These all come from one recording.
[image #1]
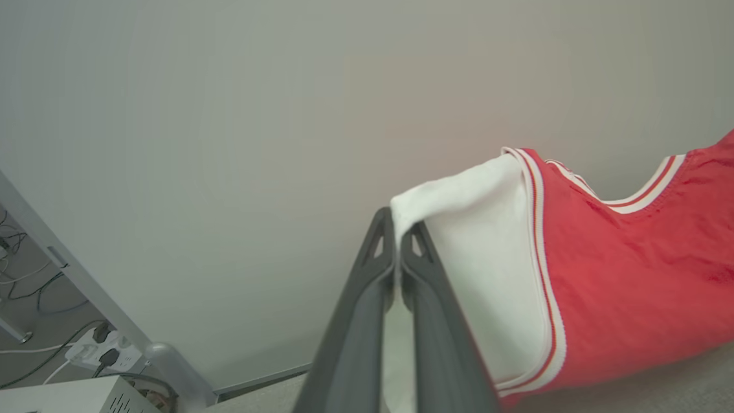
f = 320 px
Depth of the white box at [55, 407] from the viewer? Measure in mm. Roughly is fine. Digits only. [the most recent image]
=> 520
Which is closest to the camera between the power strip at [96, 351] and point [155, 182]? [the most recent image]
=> point [155, 182]
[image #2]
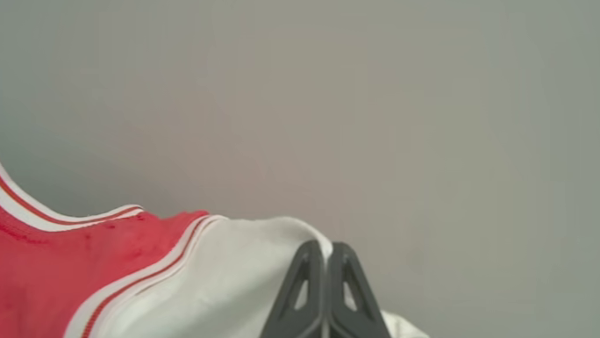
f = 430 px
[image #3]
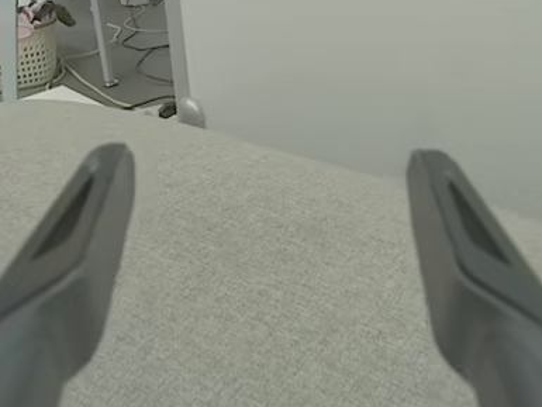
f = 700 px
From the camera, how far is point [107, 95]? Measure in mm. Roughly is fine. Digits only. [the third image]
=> 1522
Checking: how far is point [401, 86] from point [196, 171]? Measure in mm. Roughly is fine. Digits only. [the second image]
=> 211
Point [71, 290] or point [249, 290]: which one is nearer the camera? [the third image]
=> point [71, 290]
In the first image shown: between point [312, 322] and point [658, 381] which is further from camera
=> point [312, 322]
